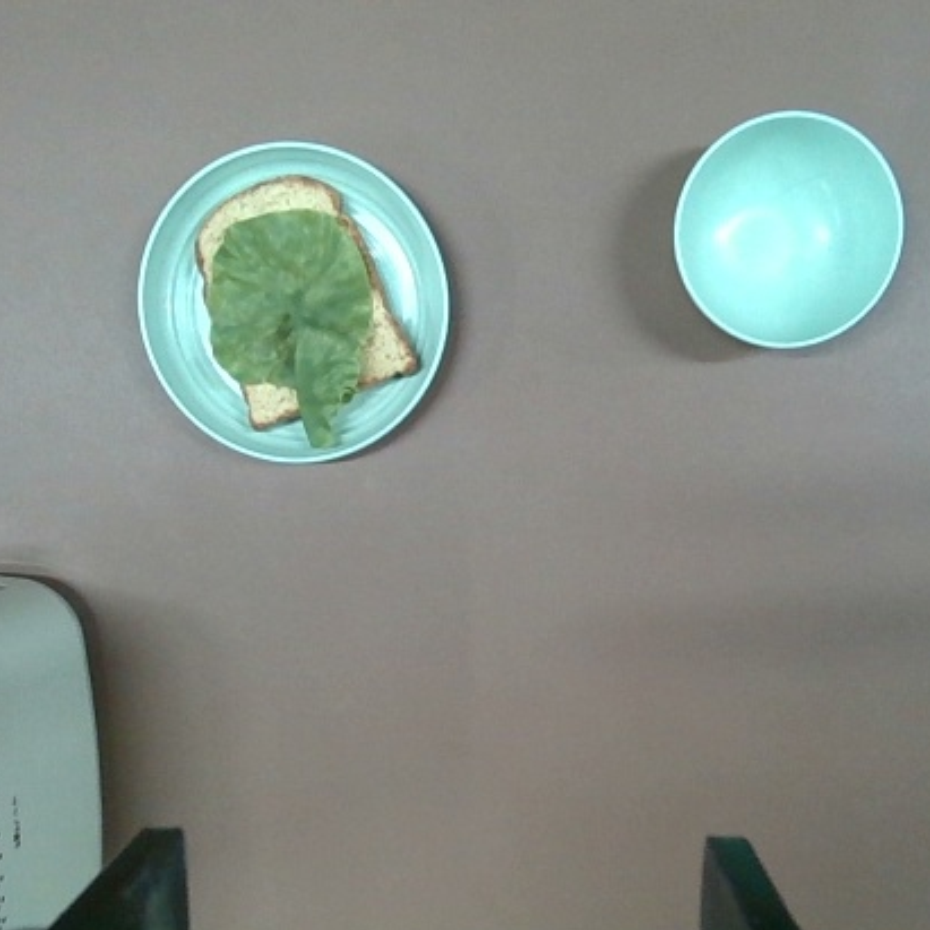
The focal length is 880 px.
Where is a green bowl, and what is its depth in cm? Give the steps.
Pixel: (788, 216)
Endpoints: (788, 112), (788, 347)
Apparent size = 347 - 112 = 235 px
Actual size ~ 13.5 cm
Distance = focal length * actual size / apparent size = 880 * 13.5 / 235 = 50.6 cm
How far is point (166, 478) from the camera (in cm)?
60.0
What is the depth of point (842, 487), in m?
0.592
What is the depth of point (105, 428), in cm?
59.6
